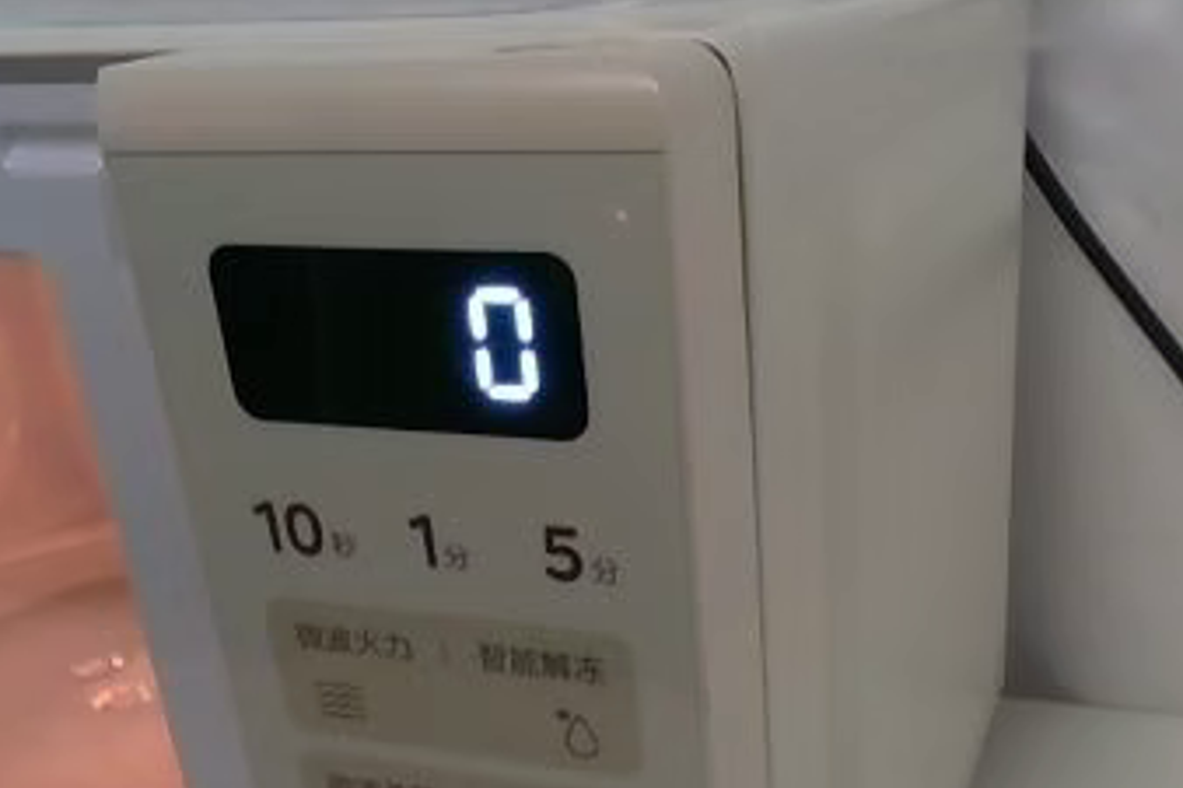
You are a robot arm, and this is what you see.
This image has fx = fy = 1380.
Q: Width across the display located at (400, 344), please. Give it in centimetres.
A: 2.3 cm
